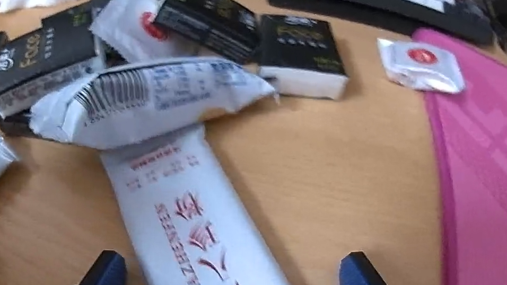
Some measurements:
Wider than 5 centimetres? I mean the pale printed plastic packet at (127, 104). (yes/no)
No
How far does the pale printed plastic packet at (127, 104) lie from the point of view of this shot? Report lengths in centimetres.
Somewhere near 12.2 centimetres.
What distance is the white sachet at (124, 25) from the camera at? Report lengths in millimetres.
It's 156 millimetres away.
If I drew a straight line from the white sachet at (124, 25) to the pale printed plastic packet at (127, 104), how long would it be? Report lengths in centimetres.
Looks like 6.3 centimetres.
